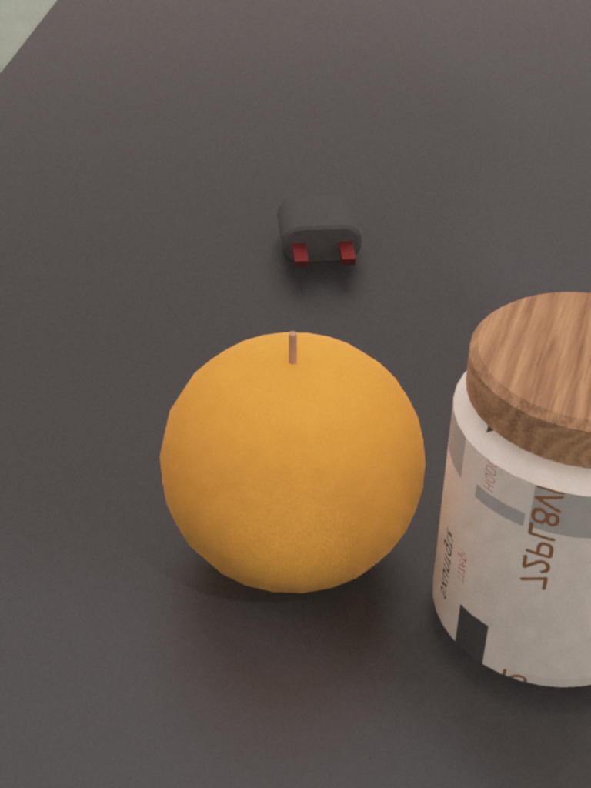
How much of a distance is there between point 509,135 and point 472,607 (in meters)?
0.397

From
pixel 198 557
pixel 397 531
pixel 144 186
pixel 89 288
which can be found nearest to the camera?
pixel 397 531

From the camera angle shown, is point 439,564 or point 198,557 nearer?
point 439,564

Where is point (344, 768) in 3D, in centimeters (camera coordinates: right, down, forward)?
(1.3, 10.3, 30.0)

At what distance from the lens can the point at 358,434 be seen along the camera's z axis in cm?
31.0

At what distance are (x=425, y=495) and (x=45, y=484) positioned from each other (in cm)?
13.7

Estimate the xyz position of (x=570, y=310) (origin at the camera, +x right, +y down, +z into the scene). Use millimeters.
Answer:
(76, -23, 301)

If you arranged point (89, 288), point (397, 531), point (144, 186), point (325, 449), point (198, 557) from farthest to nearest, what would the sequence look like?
1. point (144, 186)
2. point (89, 288)
3. point (198, 557)
4. point (397, 531)
5. point (325, 449)

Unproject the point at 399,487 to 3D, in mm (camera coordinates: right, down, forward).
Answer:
(31, 27, 318)

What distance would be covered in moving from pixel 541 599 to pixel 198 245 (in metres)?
0.294

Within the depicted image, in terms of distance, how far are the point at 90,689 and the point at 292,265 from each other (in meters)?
0.254

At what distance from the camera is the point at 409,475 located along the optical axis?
12.70 inches

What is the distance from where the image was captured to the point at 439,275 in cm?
51.1

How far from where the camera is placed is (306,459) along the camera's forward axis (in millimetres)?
304

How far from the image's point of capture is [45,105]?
2.212 ft

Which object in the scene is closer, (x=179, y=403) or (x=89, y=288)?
(x=179, y=403)

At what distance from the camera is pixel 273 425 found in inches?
12.07

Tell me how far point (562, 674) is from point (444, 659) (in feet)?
0.120

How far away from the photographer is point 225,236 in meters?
0.540

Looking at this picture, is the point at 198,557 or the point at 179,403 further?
the point at 198,557

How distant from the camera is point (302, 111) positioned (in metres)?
0.667

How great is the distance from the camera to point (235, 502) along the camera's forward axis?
30.7 cm

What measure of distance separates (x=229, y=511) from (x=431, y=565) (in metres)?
0.086
